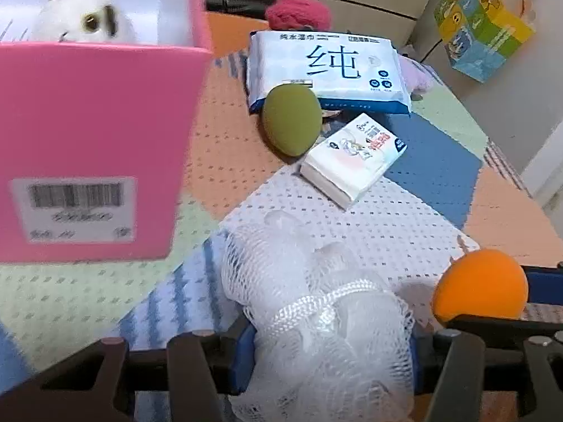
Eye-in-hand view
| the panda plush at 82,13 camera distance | 19 cm |
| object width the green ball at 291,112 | 4 cm |
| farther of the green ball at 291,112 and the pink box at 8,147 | The green ball |
